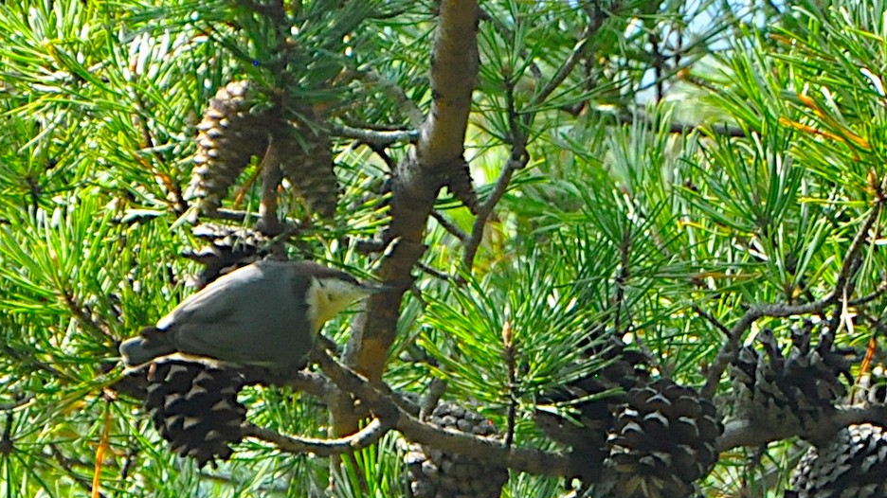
Let me know the length of the nuthatch. Round it.
=> I'd say 10 cm.
Looking at the nuthatch, how wide is it? Round it.
=> It measures about 4 cm.
How far does the camera sit from the nuthatch? Round it.
=> 78 cm or so.
